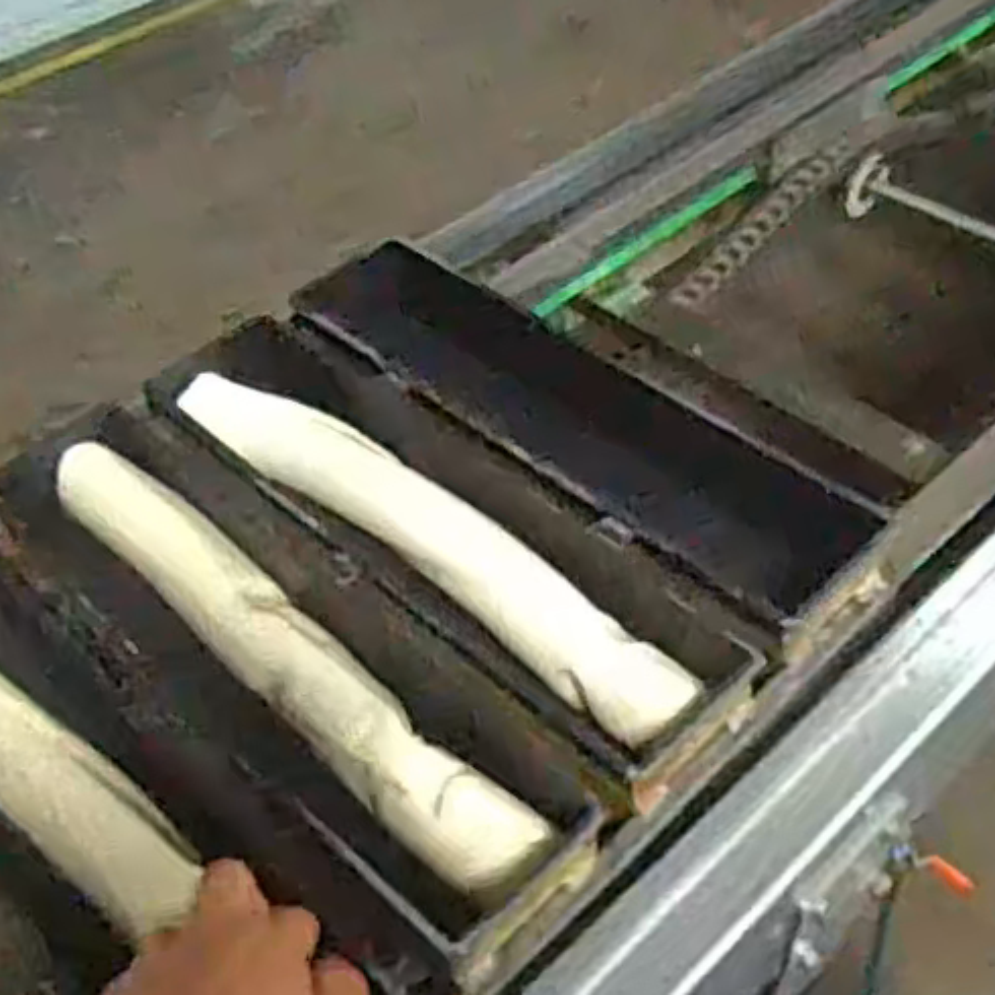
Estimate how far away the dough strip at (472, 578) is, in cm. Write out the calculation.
Edges: (211, 374), (674, 721)
Physical size ≈ 31.3 cm
Size in the image = √((674 - 211)² + (721 - 374)²) = 579 px
Focal length ≈ 1210 px
Depth = focal length × physical size / size in the image = 1210 × 31.3 / 579 = 65.4 cm
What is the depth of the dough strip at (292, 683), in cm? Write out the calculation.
Edges: (59, 461), (524, 875)
Physical size ≈ 31.1 cm
Size in the image = √((524 - 59)² + (875 - 461)²) = 623 px
Depth = focal length × physical size / size in the image = 1210 × 31.1 / 623 = 60.4 cm
